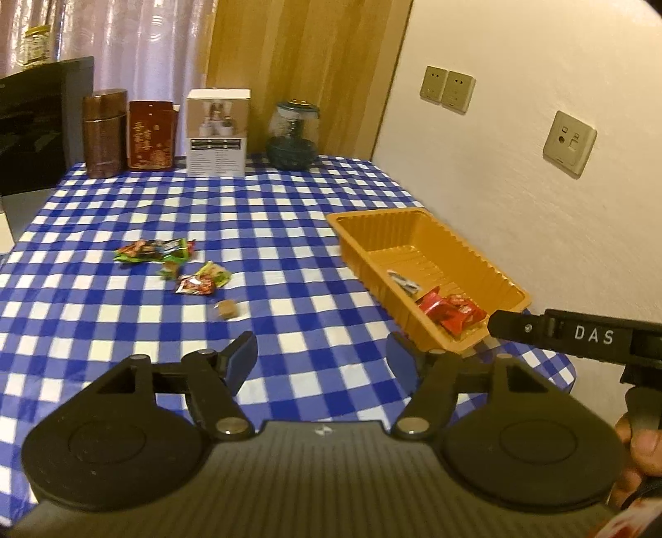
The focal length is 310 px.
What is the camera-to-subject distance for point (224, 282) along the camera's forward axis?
1.262ft

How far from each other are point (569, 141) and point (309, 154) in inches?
22.10

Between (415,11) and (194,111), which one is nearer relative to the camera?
(194,111)

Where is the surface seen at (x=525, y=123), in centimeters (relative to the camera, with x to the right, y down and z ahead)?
(36.0, -24.4, 41.7)

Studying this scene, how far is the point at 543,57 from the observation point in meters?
0.340

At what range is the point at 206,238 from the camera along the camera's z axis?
1.486 feet

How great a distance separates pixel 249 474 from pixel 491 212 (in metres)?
0.601

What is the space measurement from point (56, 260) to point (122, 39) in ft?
4.322

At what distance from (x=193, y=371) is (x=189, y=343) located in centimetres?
24.6

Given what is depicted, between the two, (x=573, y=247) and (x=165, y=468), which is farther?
(x=573, y=247)

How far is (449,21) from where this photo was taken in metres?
0.514

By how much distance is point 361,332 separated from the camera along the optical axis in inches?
14.10

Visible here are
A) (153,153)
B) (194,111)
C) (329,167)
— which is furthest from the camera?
(329,167)

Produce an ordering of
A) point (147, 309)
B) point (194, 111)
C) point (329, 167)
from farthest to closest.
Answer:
point (329, 167)
point (194, 111)
point (147, 309)

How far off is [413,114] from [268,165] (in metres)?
0.392

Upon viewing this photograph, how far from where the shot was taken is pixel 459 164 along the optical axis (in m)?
0.588

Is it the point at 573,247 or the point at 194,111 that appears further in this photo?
the point at 194,111

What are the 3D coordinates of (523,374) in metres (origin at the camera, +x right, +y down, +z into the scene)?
(0.062, 0.035, 0.076)

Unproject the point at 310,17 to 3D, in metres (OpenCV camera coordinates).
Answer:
(-0.028, -0.590, 0.574)

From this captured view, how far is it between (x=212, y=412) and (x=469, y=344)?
284mm

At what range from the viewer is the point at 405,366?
0.114m

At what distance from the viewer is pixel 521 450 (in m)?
0.044

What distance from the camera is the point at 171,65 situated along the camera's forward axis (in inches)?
43.49
